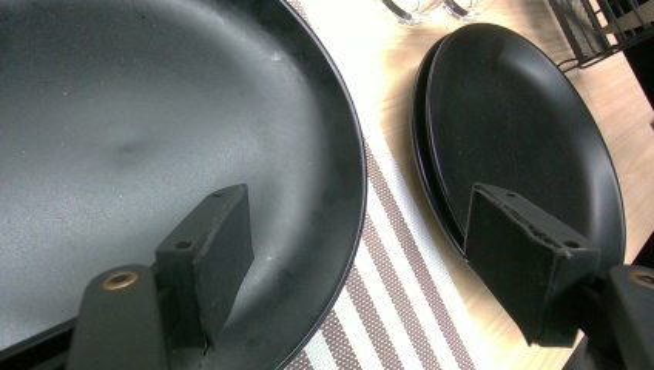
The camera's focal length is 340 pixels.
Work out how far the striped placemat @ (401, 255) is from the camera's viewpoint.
20.0 cm.
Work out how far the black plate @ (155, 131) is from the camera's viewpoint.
15.2 cm.
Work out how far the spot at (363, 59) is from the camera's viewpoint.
22.8 cm.
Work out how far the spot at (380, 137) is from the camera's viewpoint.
21.6 cm.
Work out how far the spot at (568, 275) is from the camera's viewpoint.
6.6 cm.
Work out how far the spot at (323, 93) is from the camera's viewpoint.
17.7 cm.
